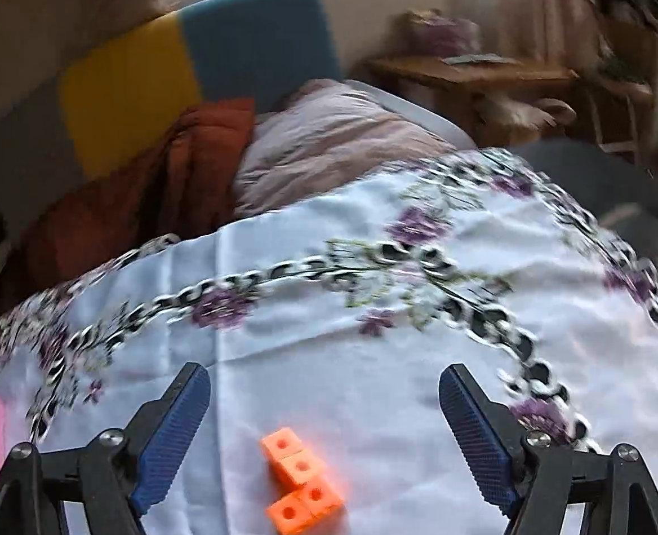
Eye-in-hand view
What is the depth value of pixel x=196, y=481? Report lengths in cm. 18.7
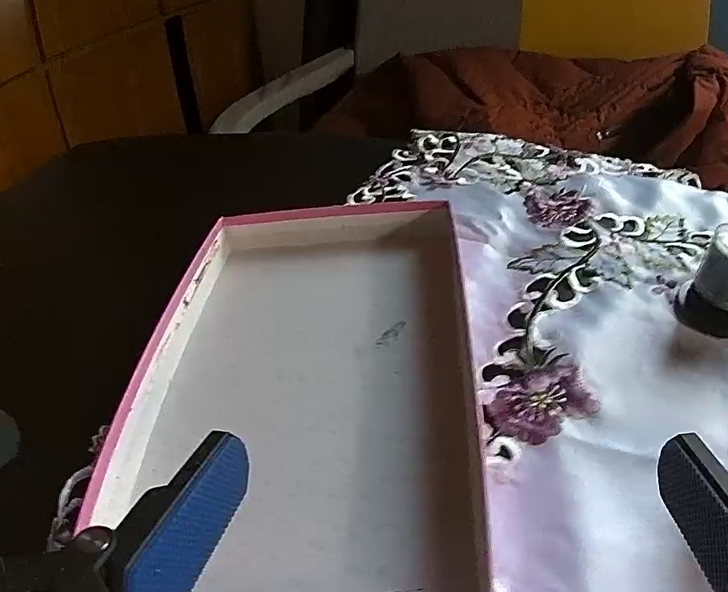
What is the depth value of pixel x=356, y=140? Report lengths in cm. 54.5
